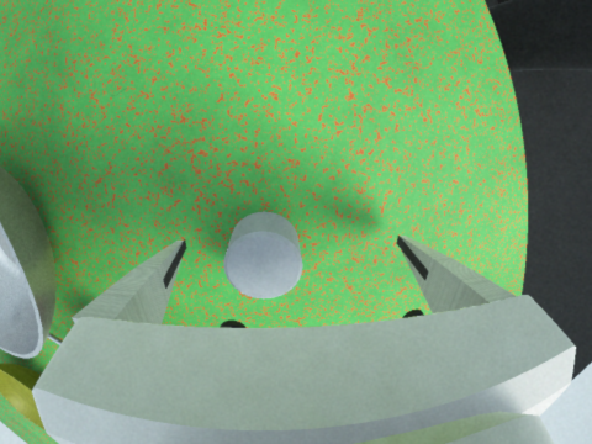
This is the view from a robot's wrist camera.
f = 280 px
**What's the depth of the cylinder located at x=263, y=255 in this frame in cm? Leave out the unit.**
10.5

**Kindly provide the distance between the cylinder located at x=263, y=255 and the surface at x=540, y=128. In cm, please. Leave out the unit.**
154.0

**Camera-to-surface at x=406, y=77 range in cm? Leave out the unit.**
10.6

